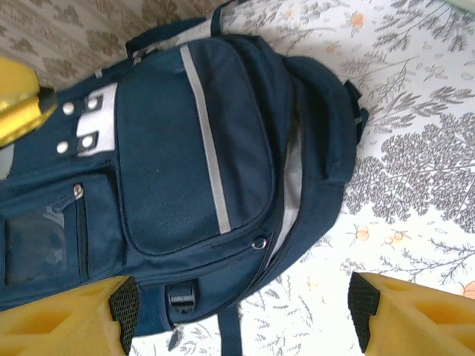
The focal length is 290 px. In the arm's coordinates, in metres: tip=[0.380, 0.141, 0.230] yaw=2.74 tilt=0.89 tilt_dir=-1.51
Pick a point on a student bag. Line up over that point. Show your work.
Student bag: at (171, 148)
Spot straight below the gripper: (352, 279)
Gap right in the picture ~ -0.150 m
Gap up in the picture ~ 0.132 m
Picture right, in the arm's axes = (cos(yaw), sin(yaw)) = (cos(2.74), sin(2.74)) = (-0.920, 0.391)
Picture up, in the arm's axes = (-sin(yaw), cos(yaw)) = (-0.391, -0.920)
Move = gap right * picture right + gap up * picture up = -0.150 * (-0.920, 0.391) + 0.132 * (-0.391, -0.920) = (0.086, -0.180) m
Target = tip + move = (0.380, 0.141) + (0.086, -0.180) = (0.466, -0.039) m
Distance to move = sqrt(0.086**2 + (-0.180)**2) = 0.199 m
Lined up to begin with (within 0.02 m)? 0.199 >= 0.02, so no
